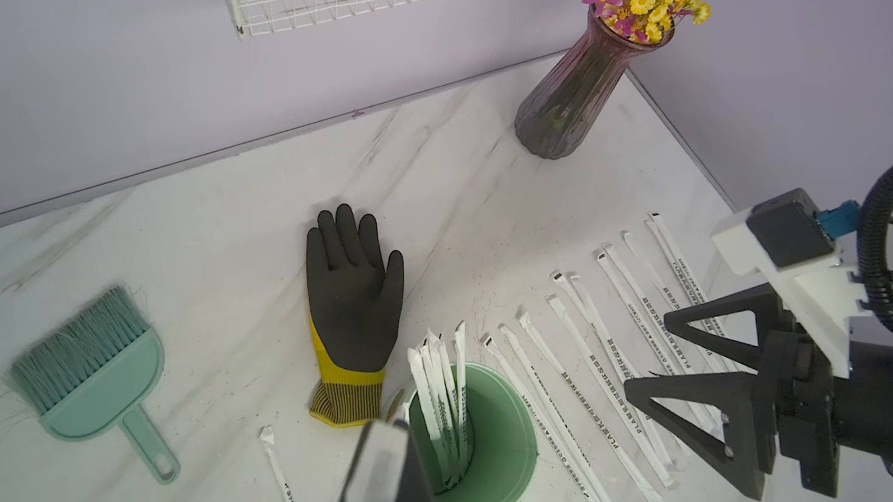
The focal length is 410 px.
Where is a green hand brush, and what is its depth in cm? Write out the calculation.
Pixel: (84, 375)
Endpoints: (61, 328), (173, 480)
Size in the image = √((173 - 61)² + (480 - 328)²) = 189 px
Physical size ≈ 18.9 cm
Depth = focal length · physical size / size in the image = 410 · 18.9 / 189 = 41.0 cm
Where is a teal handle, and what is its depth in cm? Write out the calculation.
Pixel: (137, 426)
Endpoints: (127, 412), (173, 479)
Size in the image = √((173 - 127)² + (479 - 412)²) = 81 px
Physical size ≈ 7.8 cm
Depth = focal length · physical size / size in the image = 410 · 7.8 / 81 = 39.5 cm
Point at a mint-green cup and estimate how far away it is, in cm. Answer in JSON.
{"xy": [498, 471], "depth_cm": 35.5}
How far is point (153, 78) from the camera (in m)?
0.44
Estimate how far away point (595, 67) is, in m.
0.49
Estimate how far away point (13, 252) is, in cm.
46.5
